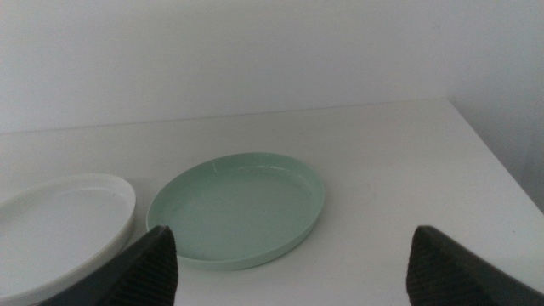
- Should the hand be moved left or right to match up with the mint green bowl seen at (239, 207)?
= left
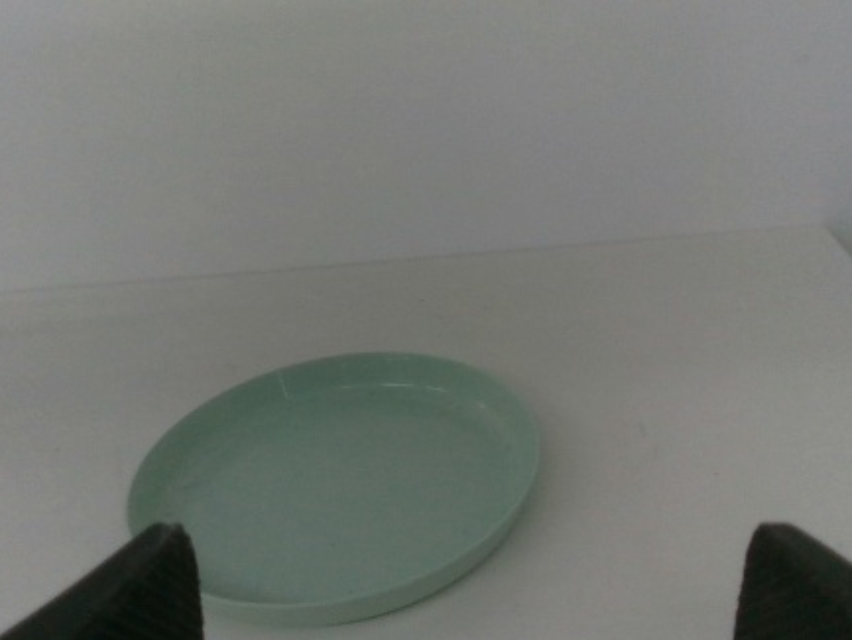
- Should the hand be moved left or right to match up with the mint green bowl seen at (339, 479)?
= left
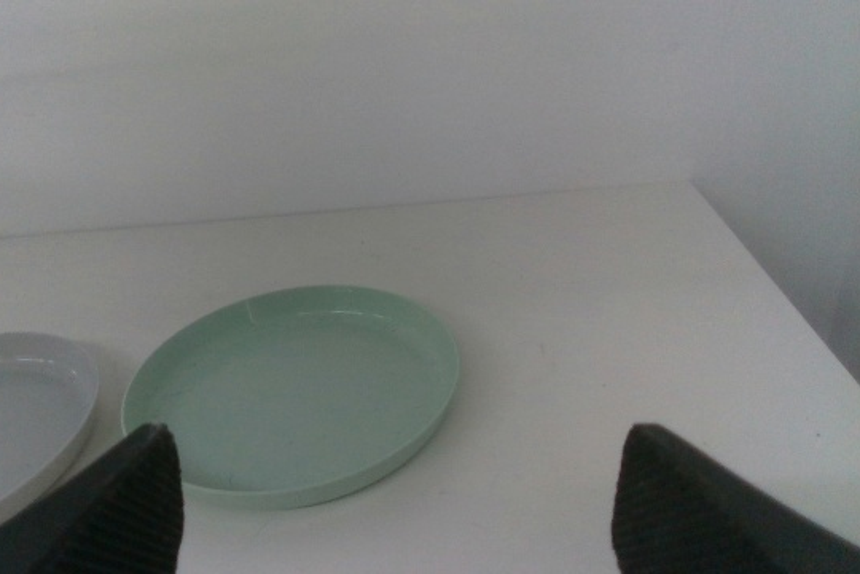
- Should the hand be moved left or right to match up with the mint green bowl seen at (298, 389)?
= left
